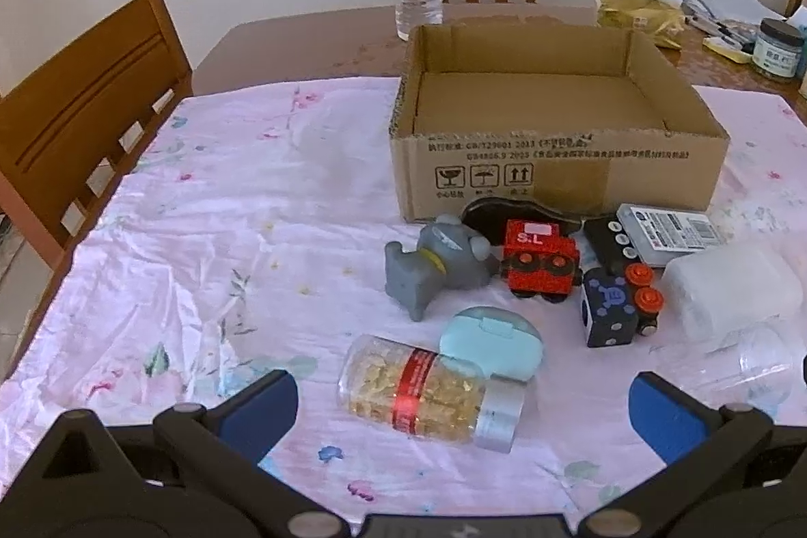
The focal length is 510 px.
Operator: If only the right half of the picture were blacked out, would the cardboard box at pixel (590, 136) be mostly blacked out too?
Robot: yes
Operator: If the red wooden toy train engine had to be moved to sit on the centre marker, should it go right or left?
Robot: left
